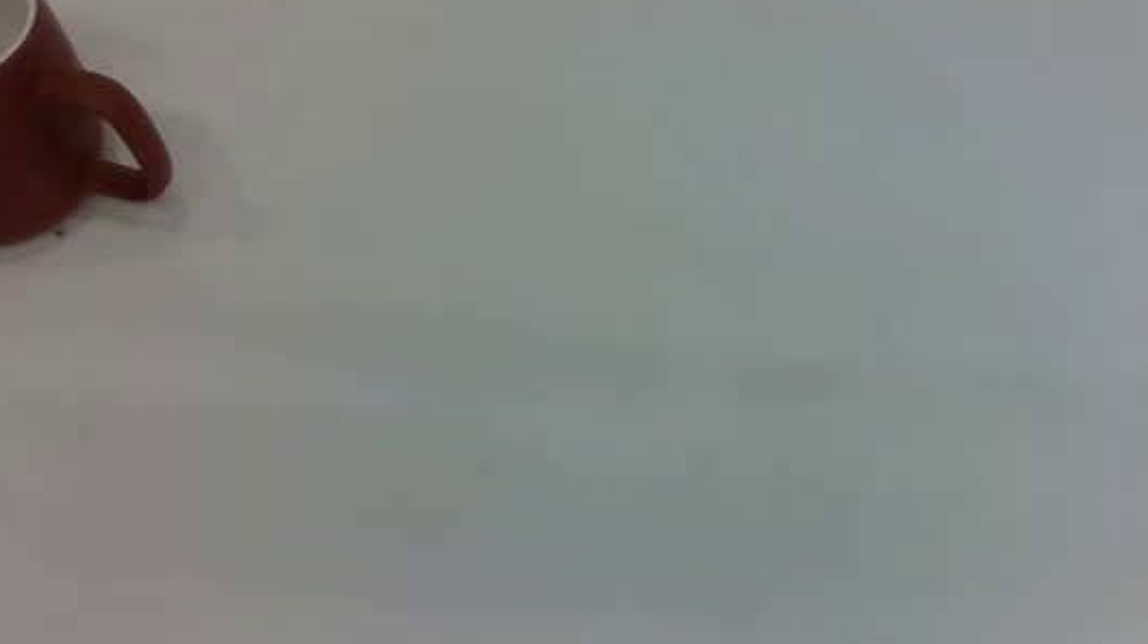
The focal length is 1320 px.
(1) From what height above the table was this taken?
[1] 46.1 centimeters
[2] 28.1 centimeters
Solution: 1
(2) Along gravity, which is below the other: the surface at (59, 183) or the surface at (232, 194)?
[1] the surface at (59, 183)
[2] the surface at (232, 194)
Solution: 2
